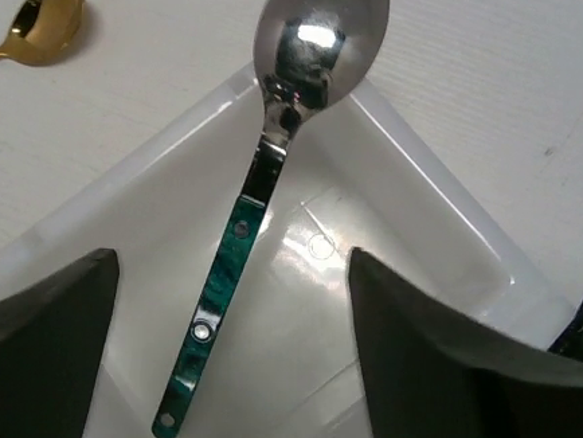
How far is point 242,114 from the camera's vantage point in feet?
0.602

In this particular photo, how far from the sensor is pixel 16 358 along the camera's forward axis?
0.086 meters

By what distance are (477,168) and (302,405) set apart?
0.135 metres

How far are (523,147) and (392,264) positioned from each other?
0.084 m

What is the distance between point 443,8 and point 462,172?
0.281ft

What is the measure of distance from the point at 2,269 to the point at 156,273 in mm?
81

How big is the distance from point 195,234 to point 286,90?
10.0cm

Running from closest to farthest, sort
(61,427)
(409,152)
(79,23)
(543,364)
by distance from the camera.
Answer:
(543,364) → (61,427) → (409,152) → (79,23)

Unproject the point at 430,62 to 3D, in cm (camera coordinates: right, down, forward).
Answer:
(6.8, -7.8, 26.3)

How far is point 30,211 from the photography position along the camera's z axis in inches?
10.03

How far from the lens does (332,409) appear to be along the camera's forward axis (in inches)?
9.17

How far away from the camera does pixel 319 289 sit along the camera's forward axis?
0.243 meters

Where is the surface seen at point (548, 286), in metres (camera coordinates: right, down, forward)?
(0.078, 0.021, 0.166)

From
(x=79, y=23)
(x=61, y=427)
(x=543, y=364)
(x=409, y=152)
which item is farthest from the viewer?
(x=79, y=23)

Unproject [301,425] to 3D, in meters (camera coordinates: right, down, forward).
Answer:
(0.004, 0.090, 0.232)

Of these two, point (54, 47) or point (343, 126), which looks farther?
point (54, 47)

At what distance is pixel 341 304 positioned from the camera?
0.792ft

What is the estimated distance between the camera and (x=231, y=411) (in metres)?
0.234

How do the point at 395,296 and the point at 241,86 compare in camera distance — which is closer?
the point at 395,296

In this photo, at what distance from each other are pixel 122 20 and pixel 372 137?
0.554ft

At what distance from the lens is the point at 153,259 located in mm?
245

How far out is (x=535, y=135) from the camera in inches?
10.05

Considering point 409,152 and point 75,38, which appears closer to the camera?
point 409,152
